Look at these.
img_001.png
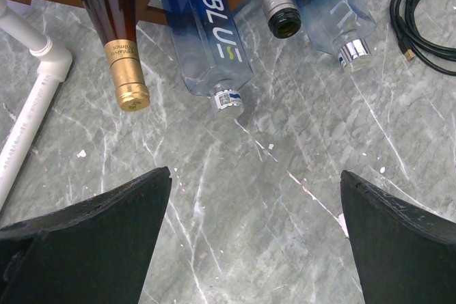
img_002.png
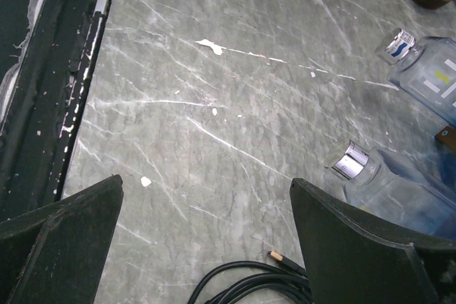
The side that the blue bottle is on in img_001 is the right.
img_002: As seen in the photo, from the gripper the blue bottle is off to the right.
